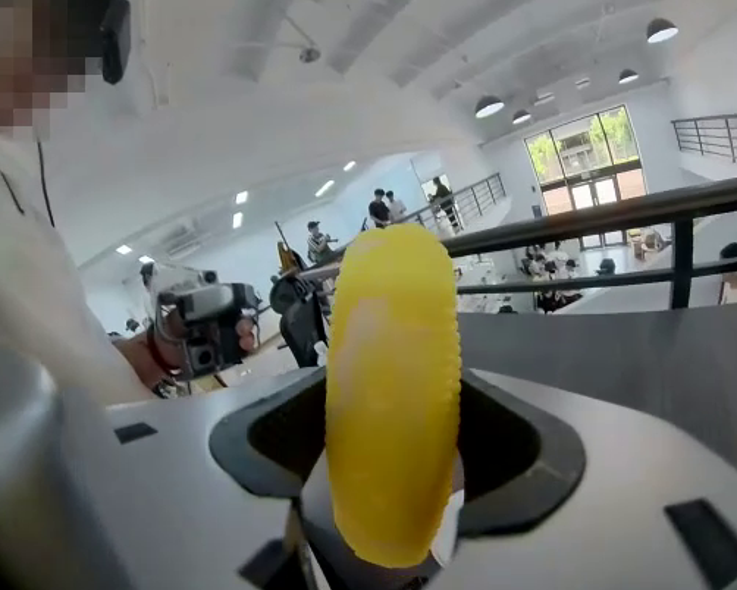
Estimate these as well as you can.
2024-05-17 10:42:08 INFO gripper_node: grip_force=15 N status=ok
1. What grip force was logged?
15 N
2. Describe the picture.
A gripper holds a yellow corn cob in a bright, white-walled hall, with a person at the left and more people in the background.
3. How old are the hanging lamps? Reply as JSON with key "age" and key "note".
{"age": null, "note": "The lamps' age can't be told from the photo."}
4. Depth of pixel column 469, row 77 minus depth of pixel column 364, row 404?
~250 centimetres
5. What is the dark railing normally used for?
It keeps people from falling over an edge.
